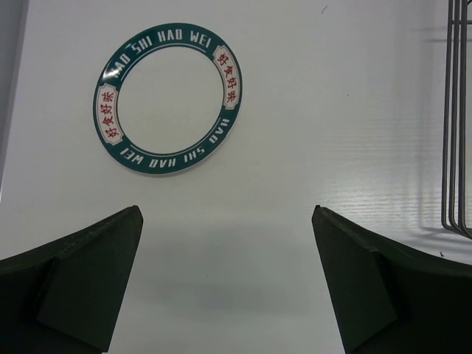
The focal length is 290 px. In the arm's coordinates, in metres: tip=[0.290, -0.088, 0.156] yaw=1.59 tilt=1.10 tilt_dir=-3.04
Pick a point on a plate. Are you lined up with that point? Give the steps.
Plate: pixel (168, 90)
Where the gripper would land if lowered vertically: (257, 227)
Error right in the picture ≈ -0.101 m
Error up in the picture ≈ 0.161 m
Picture right, in the arm's axes = (cos(yaw), sin(yaw)) = (cos(1.59), sin(1.59)) = (-0.019, 1.000)
Picture up, in the arm's axes = (-sin(yaw), cos(yaw)) = (-1.000, -0.019)
Move = error right × picture right + error up × picture up = -0.101 × (-0.019, 1.000) + 0.161 × (-1.000, -0.019) = (-0.159, -0.104) m
New position = tip + move = (0.290, -0.088) + (-0.159, -0.104) = (0.131, -0.192) m
Distance to move = √((-0.159)² + (-0.104)²) = 0.190 m
Lined up (within 0.02 m)? 0.190 ≥ 0.02, so no
